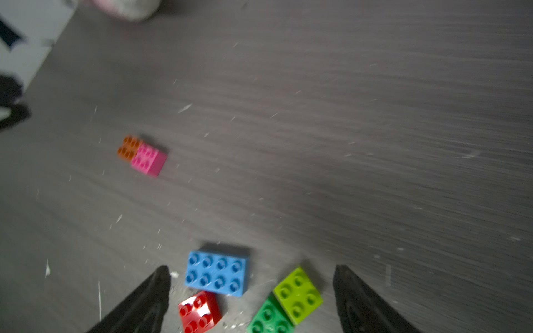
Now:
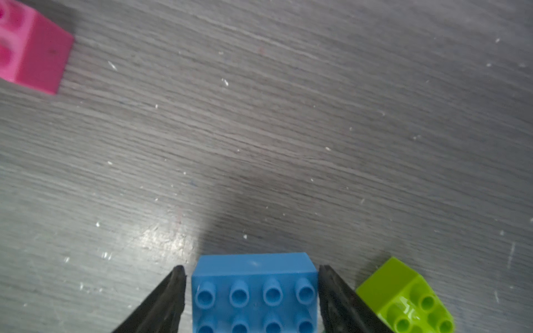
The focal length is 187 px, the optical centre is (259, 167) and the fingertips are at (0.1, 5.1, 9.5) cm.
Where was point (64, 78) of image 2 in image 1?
[161, 170]
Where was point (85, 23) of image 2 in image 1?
[171, 151]
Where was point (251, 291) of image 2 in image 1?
[212, 261]
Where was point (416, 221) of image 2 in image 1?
[313, 242]
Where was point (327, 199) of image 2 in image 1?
[260, 225]
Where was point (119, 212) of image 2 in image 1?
[168, 225]
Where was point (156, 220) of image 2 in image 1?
[181, 230]
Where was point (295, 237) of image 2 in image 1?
[242, 245]
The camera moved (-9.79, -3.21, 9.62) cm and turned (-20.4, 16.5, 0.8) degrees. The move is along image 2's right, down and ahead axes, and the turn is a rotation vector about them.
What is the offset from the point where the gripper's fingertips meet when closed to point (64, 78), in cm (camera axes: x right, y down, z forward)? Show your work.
In image 1: (161, 170)
Lens distortion: small, but non-square pixels can throw off triangulation
Depth by eye ≈ 9.8 cm
Right of the camera ≈ -10.2 cm
Down from the camera ≈ -4.4 cm
Offset = (right, down, depth) - fingertips = (-10.2, -4.4, 9.8) - (0.1, 5.1, 9.5) = (-10.3, -9.5, 0.3) cm
If I closed now, would that point be between the fingertips? no
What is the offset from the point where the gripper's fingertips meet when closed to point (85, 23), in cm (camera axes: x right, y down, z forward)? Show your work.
In image 1: (171, 151)
Lens distortion: small, but non-square pixels can throw off triangulation
Depth by eye ≈ 9.7 cm
Right of the camera ≈ -9.1 cm
Down from the camera ≈ -7.1 cm
Offset = (right, down, depth) - fingertips = (-9.1, -7.1, 9.7) - (0.1, 5.1, 9.5) = (-9.2, -12.2, 0.2) cm
If I closed now, would that point be between the fingertips? no
